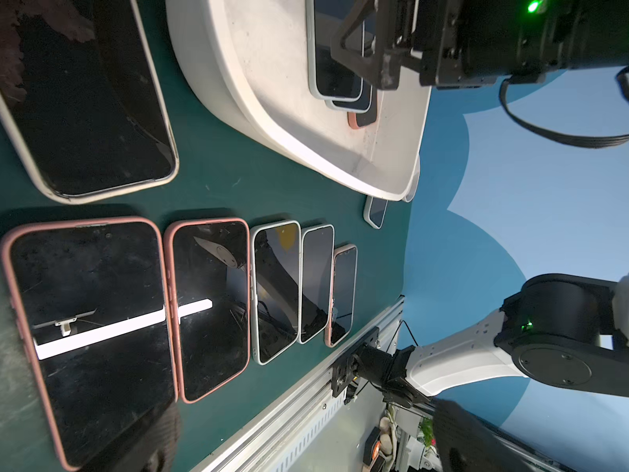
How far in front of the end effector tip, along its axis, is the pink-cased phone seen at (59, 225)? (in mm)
70 millimeters

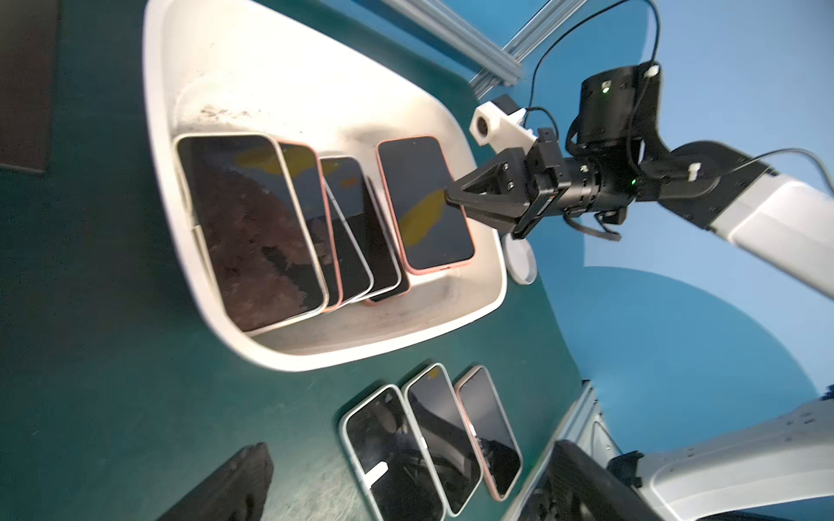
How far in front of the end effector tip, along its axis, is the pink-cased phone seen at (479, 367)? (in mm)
252 millimeters

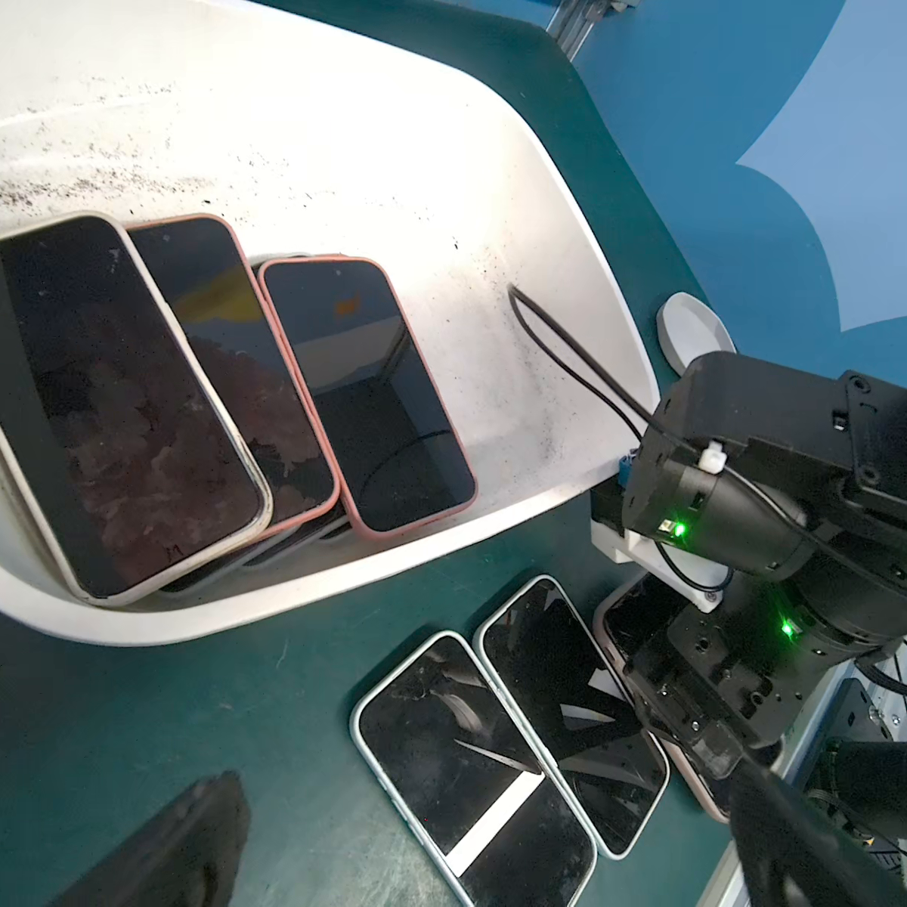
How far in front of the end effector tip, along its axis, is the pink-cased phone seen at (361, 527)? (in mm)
142 millimeters

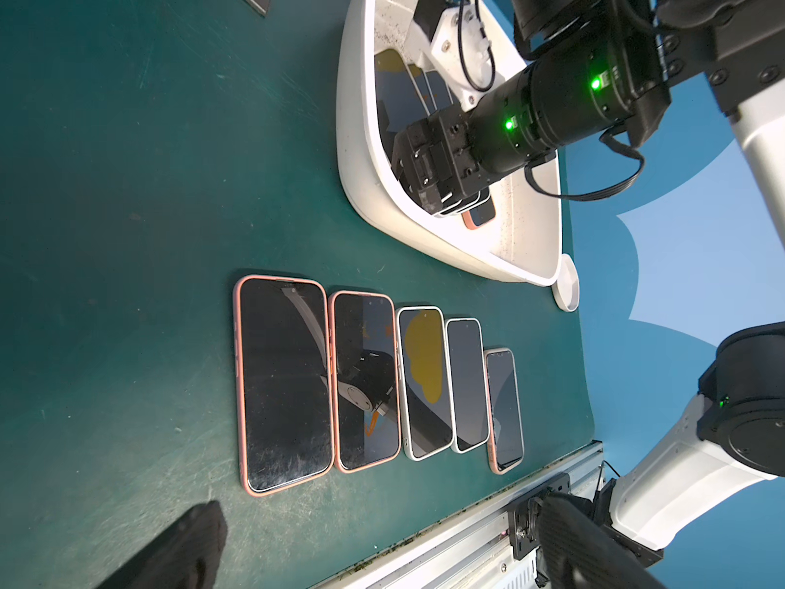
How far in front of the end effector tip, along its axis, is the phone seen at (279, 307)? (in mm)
168 millimeters

